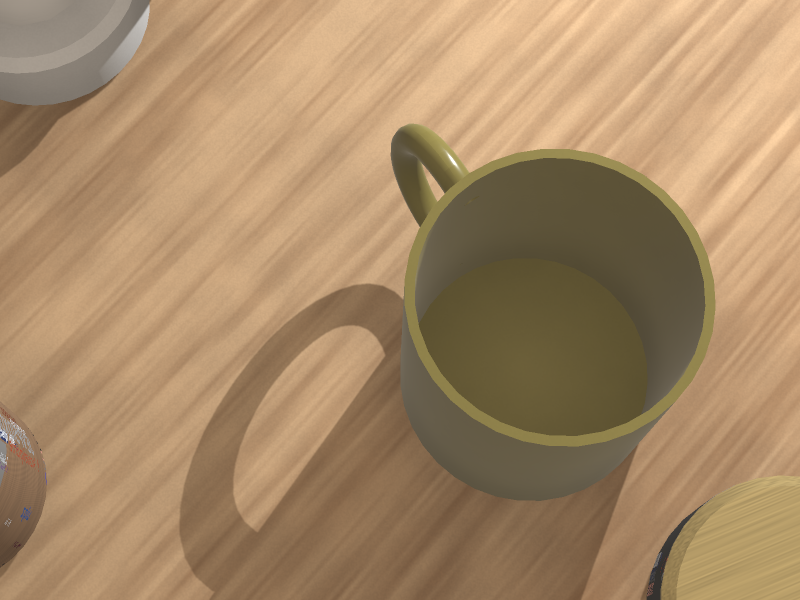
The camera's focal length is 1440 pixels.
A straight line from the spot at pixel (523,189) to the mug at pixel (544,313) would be 7.4 cm long.
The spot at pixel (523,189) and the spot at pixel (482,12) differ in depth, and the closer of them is the spot at pixel (523,189).
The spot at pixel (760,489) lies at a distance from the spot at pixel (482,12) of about 21.0 cm.
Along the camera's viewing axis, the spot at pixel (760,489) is 46.5 cm out.
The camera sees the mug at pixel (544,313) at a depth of 51.3 cm.
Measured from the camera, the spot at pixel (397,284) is 52.0 cm away.
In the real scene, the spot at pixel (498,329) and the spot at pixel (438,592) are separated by 9.4 cm, point to point.
